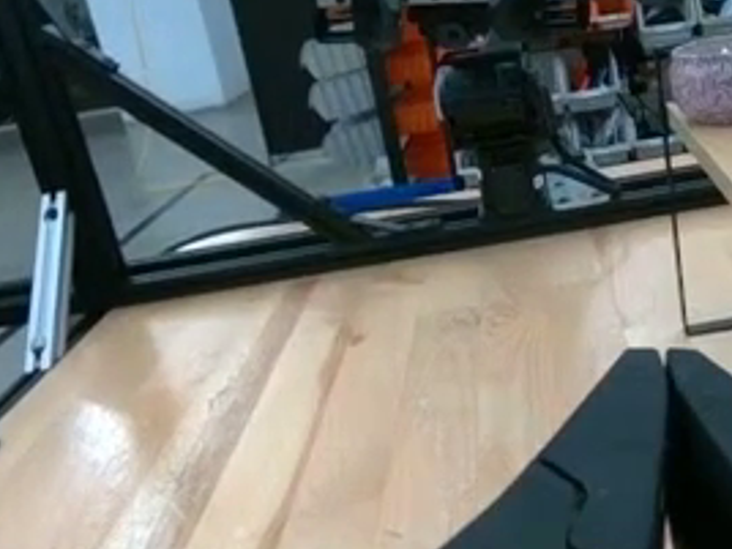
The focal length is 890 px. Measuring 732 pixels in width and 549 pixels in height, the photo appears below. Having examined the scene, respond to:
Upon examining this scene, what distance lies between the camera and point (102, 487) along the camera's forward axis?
1.777ft

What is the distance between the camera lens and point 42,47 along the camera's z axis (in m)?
0.766

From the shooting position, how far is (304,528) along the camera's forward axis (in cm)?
44.7

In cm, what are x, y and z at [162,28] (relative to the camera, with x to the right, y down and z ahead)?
(-99.9, -125.8, 479.0)

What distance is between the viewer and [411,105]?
295.4 centimetres

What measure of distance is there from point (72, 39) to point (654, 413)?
0.768 meters

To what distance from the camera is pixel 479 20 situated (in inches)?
22.81

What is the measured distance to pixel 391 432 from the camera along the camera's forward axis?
1.678ft

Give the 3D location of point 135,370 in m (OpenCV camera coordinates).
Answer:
(-0.161, 0.069, 0.700)

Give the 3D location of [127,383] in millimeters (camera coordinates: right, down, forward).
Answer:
(-160, 76, 675)

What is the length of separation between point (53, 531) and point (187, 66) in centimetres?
454.4

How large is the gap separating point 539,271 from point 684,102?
0.278m

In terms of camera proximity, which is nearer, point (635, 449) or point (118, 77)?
point (635, 449)

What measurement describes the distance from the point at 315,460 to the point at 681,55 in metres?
0.291

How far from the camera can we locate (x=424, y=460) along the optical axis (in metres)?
0.474

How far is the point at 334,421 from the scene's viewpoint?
54.0 cm

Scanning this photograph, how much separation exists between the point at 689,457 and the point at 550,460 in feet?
0.056

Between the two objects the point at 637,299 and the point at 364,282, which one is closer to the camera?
the point at 637,299

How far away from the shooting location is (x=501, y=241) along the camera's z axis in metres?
0.778

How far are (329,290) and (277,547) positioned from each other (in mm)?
342

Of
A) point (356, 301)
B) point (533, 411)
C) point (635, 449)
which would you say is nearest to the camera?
point (635, 449)

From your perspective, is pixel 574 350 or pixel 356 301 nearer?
pixel 574 350

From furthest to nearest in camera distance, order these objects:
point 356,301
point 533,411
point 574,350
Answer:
point 356,301 > point 574,350 > point 533,411
